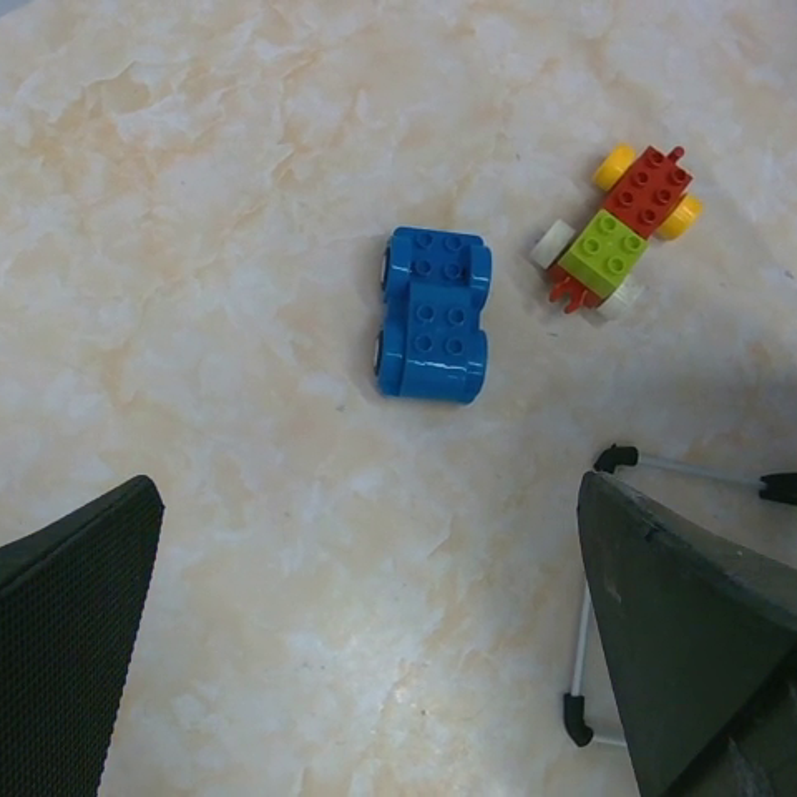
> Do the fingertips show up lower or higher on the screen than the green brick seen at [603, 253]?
lower
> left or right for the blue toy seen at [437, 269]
right
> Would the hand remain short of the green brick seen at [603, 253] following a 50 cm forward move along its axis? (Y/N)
N
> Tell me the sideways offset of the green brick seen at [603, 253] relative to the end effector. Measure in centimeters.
right: 12.2 cm
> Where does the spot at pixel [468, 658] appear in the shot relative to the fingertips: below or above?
below
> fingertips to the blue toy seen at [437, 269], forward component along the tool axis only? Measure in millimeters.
around 226 mm
